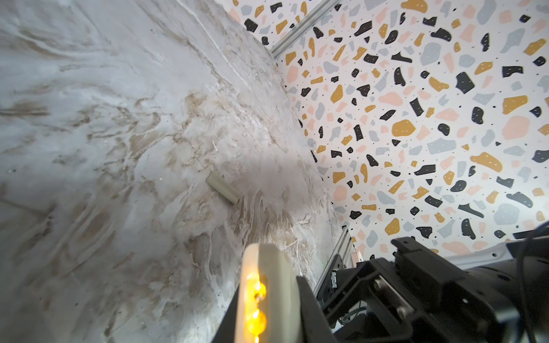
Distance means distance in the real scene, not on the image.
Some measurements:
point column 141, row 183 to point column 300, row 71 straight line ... 758 mm
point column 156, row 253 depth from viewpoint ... 192 mm
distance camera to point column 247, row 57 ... 546 mm
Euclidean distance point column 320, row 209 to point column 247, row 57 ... 469 mm
